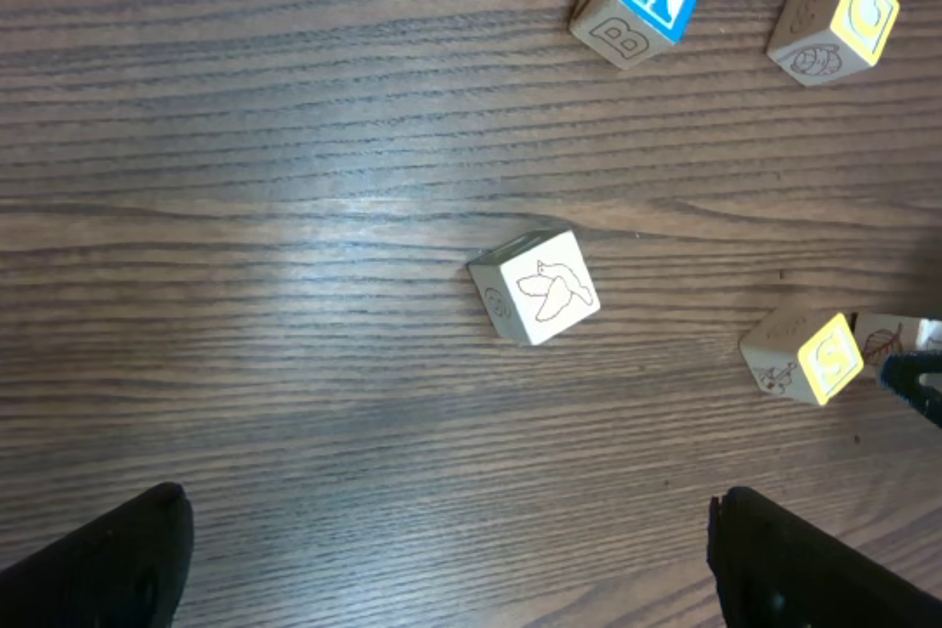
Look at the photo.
[request] How far is it, along the gripper's heading, from the fingertips to the white block @ column 831, row 35 in inches?
[reply] 7 in
[request] The pale block @ column 532, row 278: offset from the fingertips, in the hand frame in inches?
[reply] 1 in right, then 0 in up, then 4 in forward
[request] Alignment to the white block @ column 831, row 35, two components please: lateral and vertical. Answer in inches.
[reply] 6 in right, then 3 in up
